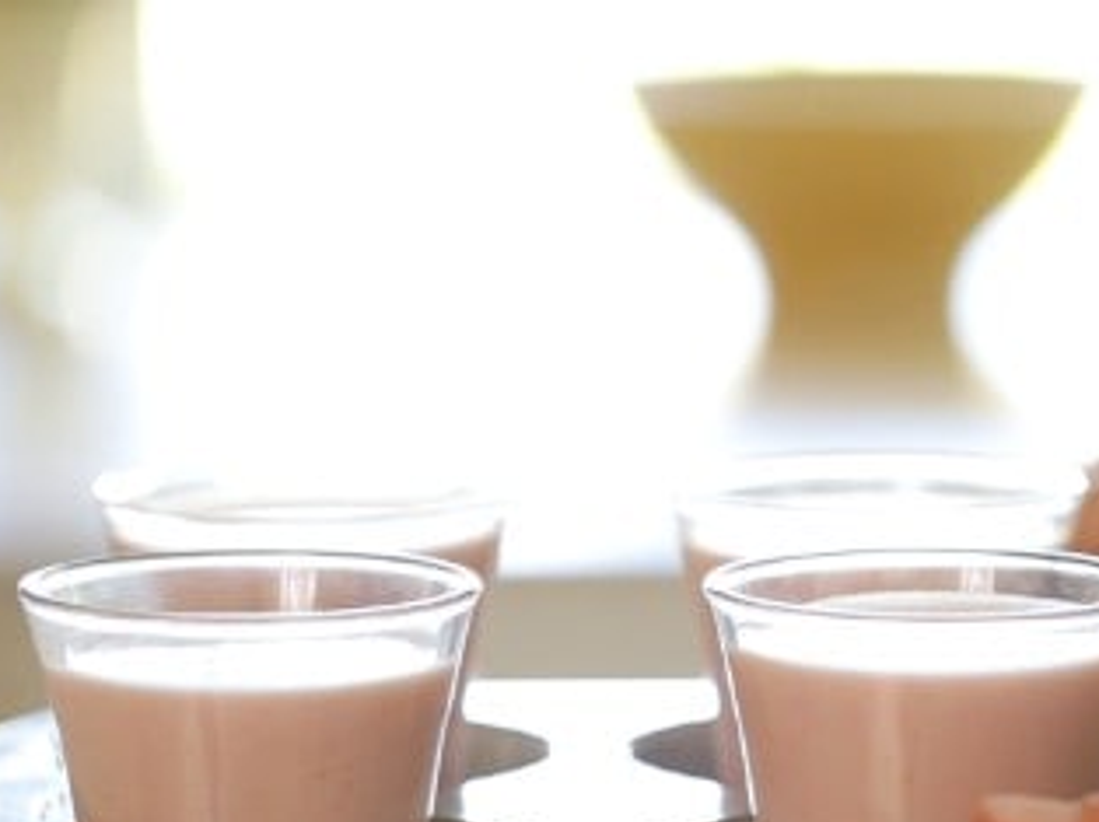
Q1. Find the real distance, not the image one, between the glass cup located at <250, 729> and the glass cup rim located at <246, 561>. Use cm. Answer in a sentence.
A1. distance from the glass cup located at <250, 729> to the glass cup rim located at <246, 561> is roughly 5.5 cm

Q2. How long is the glass cup rim located at <246, 561>? Use cm. Answer in a sentence.
A2. Lengthwise, the glass cup rim located at <246, 561> comes in at around 7.6 cm.

